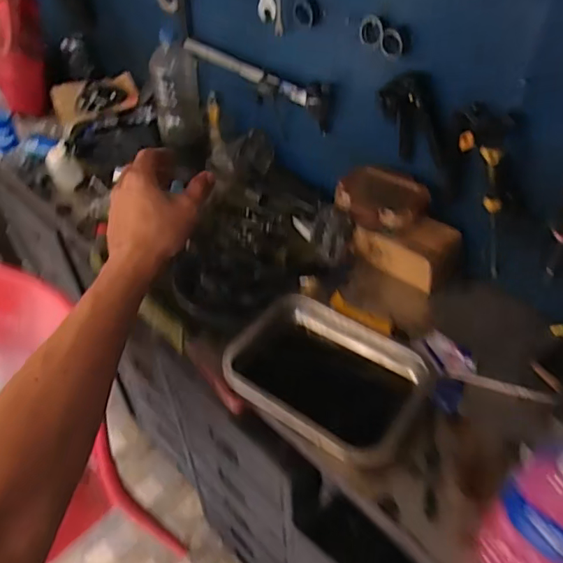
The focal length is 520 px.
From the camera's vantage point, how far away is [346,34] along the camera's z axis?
787 mm

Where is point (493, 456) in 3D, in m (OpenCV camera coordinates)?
(0.259, 0.214, 0.632)

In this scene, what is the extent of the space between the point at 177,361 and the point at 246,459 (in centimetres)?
20.7

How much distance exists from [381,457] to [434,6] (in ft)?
1.890

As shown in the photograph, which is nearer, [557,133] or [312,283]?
[557,133]

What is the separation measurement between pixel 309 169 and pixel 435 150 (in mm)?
295

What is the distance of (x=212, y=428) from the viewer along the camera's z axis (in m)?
0.952

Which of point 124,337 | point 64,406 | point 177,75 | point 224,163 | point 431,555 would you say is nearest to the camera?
point 64,406

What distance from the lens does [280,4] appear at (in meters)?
0.861

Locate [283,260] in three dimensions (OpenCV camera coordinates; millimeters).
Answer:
(3, -37, 913)

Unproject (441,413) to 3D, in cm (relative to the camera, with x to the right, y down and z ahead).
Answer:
(21.5, 17.7, 69.3)

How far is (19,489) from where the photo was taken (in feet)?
1.038

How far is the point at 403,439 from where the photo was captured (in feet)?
2.158

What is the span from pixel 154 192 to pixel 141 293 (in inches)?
3.97

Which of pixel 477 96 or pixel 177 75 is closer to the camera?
pixel 477 96

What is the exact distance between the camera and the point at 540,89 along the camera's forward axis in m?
0.632

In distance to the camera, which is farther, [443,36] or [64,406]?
[443,36]

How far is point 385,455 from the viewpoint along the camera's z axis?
2.072ft

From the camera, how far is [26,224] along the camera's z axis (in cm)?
162.0

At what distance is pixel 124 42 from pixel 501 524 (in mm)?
1284

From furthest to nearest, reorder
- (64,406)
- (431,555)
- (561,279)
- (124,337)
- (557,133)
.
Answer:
(561,279)
(557,133)
(431,555)
(124,337)
(64,406)

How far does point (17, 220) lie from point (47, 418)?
1.444 metres

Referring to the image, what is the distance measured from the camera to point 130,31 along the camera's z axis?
48.78 inches
